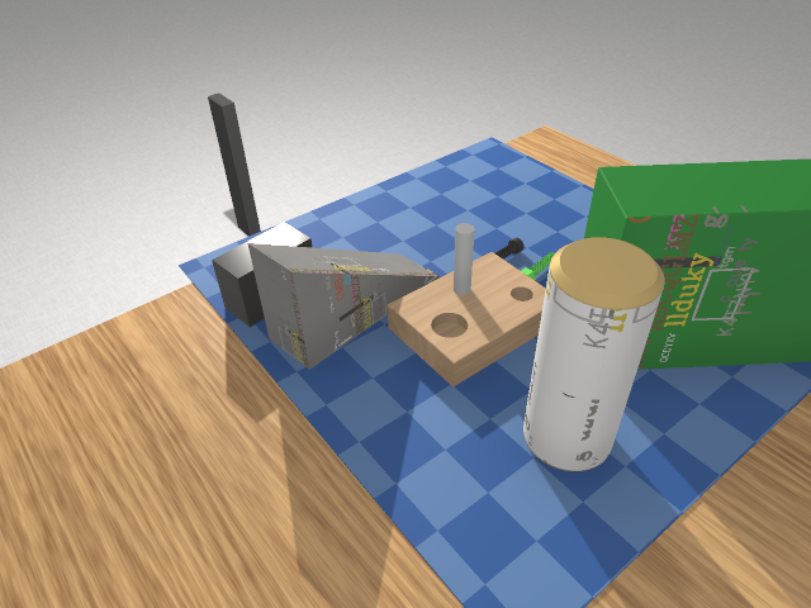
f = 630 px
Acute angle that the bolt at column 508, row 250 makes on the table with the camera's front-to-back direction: 50 degrees
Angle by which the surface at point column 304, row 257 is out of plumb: 58 degrees
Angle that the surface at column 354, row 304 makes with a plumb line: 0 degrees
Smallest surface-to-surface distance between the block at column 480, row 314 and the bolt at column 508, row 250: 1.1 centimetres
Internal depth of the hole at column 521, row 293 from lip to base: 0.7 centimetres
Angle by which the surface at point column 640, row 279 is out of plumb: 90 degrees
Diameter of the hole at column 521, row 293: 1.6 centimetres
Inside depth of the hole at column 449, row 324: 0.9 centimetres
